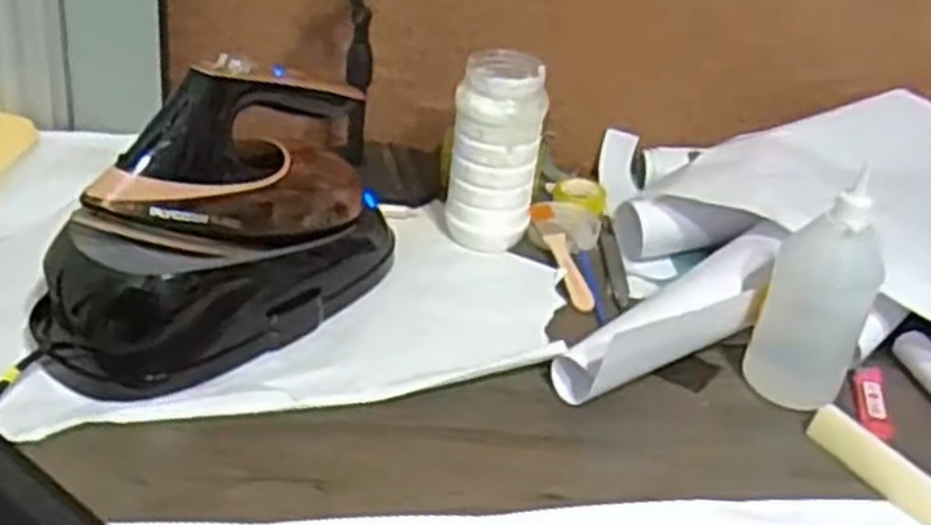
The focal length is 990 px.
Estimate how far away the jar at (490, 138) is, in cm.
89.3
